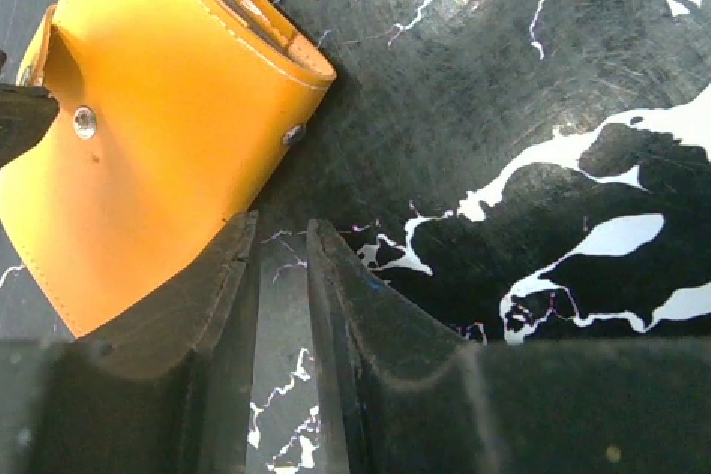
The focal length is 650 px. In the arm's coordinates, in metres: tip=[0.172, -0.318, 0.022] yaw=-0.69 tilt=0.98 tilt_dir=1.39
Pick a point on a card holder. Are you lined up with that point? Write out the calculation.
Card holder: pixel (185, 77)
Going straight down, the gripper lands at: (302, 226)
Gap right in the image ≈ -0.019 m
Gap up in the image ≈ 0.036 m
Image right, in the arm's axes = (cos(yaw), sin(yaw)) = (cos(-0.69), sin(-0.69)) = (0.771, -0.637)
Image up, in the arm's axes = (-sin(yaw), cos(yaw)) = (0.637, 0.771)
Move = gap right * image right + gap up * image up = -0.019 * (0.771, -0.637) + 0.036 * (0.637, 0.771) = (0.008, 0.040) m
Goal = tip + move = (0.172, -0.318) + (0.008, 0.040) = (0.180, -0.278) m
Distance to move = sqrt(0.008^2 + 0.040^2) = 0.041 m
Lined up (within 0.02 m)? 0.041 >= 0.02, so no
